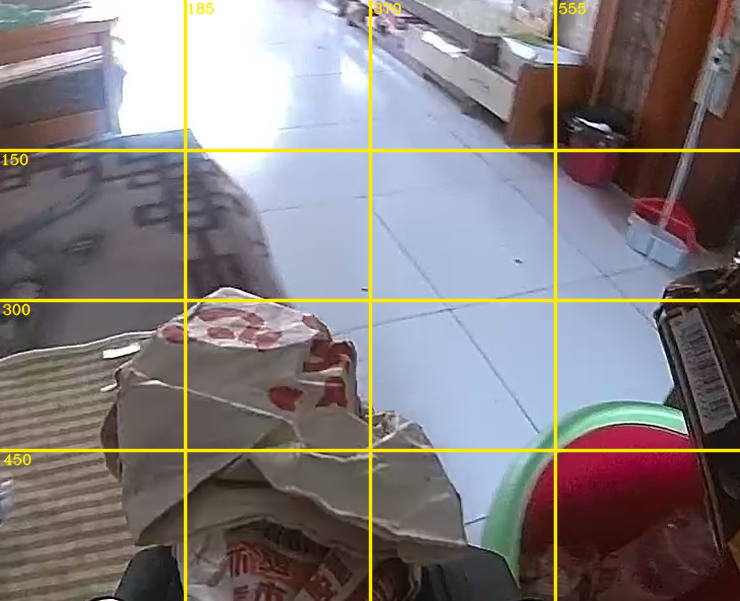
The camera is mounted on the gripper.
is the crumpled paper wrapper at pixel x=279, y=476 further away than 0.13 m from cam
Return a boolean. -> False
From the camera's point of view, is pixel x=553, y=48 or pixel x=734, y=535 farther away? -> Pixel x=553, y=48
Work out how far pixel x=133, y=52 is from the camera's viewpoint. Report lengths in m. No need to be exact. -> Approximately 3.1 m
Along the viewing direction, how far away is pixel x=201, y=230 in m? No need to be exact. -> Approximately 0.5 m
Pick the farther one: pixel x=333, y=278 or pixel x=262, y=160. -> Pixel x=262, y=160
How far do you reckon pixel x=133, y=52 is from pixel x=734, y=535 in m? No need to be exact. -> Approximately 3.6 m
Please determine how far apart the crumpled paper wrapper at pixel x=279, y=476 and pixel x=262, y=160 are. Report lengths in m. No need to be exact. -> Approximately 2.2 m
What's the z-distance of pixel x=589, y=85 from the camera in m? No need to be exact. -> Approximately 2.4 m
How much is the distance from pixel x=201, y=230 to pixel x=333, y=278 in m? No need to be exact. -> Approximately 1.2 m
